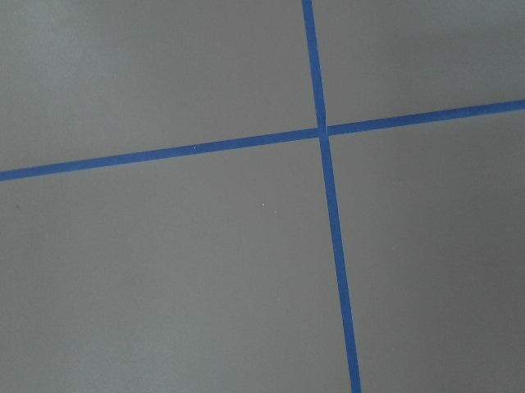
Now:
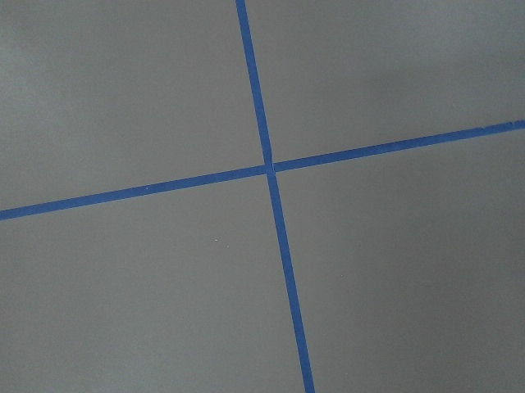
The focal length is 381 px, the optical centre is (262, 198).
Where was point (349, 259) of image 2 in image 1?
[402, 230]
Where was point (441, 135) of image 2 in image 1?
[511, 102]
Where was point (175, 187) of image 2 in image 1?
[223, 148]
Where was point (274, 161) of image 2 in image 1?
[328, 124]
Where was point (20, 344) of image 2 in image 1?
[65, 298]
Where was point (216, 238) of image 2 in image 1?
[263, 202]
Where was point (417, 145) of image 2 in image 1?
[484, 112]
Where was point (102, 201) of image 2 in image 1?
[149, 159]
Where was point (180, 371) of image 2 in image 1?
[221, 334]
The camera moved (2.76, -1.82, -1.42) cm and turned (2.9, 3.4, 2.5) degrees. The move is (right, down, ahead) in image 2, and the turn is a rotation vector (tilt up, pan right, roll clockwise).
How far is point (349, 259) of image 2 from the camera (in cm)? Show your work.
In image 1: (402, 230)
Lens distortion: small
Corrected for the turn = (402, 230) rotated by (-2.9, -3.4, -2.5) degrees = (379, 243)
Shift in x = 379 - 349 = 30 px
Pixels from centre = 379 - 262 = 117 px
Depth = (focal length · move right - pixels from centre · move ahead) / shift = (381 · 2.76 - 117 · (-1.42)) / 30 = (1051.56 - (-166.14)) / 30 = 1217.7 / 30 = 40.6 cm
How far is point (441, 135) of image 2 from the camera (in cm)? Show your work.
In image 1: (511, 102)
Lens distortion: small
Corrected for the turn = (511, 102) rotated by (-2.9, -3.4, -2.5) degrees = (474, 116)
Shift in x = 474 - 441 = 33 px
Pixels from centre = 474 - 262 = 212 px
Depth = (focal length · move right - pixels from centre · move ahead) / shift = (381 · 2.76 - 212 · (-1.42)) / 33 = (1051.56 - (-301.04)) / 33 = 1352.6 / 33 = 41.0 cm
